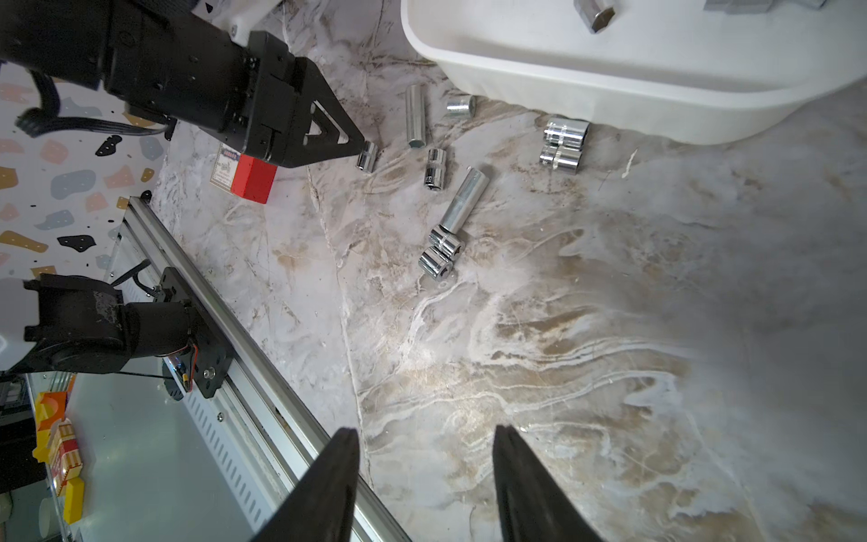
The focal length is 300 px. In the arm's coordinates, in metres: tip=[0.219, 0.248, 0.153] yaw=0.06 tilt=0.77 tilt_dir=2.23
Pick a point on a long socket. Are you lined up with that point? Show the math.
Long socket: pixel (477, 181)
Going straight down, the gripper lands at: (523, 373)
Error right in the image ≈ -0.026 m
Error up in the image ≈ 0.132 m
Image right, in the arm's axes = (cos(yaw), sin(yaw)) = (cos(0.06), sin(0.06)) = (0.998, 0.060)
Image up, in the arm's axes = (-sin(yaw), cos(yaw)) = (-0.060, 0.998)
Move = error right × image right + error up × image up = -0.026 × (0.998, 0.060) + 0.132 × (-0.060, 0.998) = (-0.034, 0.130) m
New position = tip + move = (0.219, 0.248) + (-0.034, 0.130) = (0.185, 0.378) m
Length of the move = √((-0.034)² + 0.130²) = 0.134 m
Lined up (within 0.02 m)? 0.134 ≥ 0.02, so no
